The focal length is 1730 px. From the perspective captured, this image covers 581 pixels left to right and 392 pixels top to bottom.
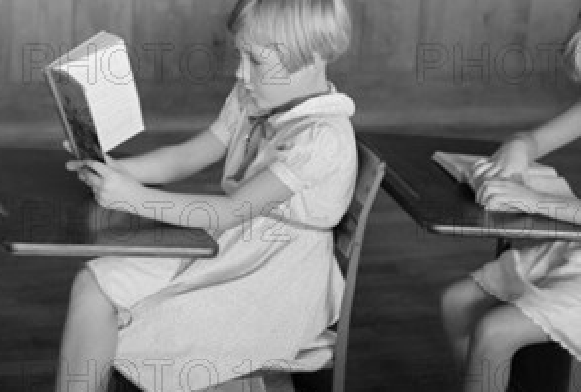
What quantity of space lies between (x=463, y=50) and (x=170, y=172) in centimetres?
257

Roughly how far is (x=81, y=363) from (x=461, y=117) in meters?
2.98

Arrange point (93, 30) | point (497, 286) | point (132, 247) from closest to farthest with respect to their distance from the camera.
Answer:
point (132, 247) → point (497, 286) → point (93, 30)

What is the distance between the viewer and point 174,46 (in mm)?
5575

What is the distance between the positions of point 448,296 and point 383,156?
0.33 meters

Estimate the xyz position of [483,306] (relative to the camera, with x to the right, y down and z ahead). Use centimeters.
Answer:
(40, 23, 361)

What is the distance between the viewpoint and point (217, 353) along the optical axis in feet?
10.6

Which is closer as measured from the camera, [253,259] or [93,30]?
[253,259]

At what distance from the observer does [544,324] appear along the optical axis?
339 cm

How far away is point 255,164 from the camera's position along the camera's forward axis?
3356mm

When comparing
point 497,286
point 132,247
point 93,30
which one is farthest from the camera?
point 93,30

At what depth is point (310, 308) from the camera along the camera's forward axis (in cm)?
333

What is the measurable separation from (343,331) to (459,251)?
5.79ft

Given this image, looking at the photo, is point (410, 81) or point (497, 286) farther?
point (410, 81)

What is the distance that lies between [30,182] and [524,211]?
0.94m

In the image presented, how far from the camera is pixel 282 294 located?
10.8 feet

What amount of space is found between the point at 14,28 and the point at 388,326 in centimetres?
168

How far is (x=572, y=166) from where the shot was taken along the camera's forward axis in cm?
588

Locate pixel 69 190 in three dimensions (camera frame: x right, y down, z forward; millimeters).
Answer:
(-417, -11, 3257)

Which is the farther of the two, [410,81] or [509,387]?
[410,81]

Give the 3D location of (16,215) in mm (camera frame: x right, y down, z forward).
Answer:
(-489, 36, 3070)

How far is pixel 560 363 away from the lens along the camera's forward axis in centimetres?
340

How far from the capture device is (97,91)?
3028mm
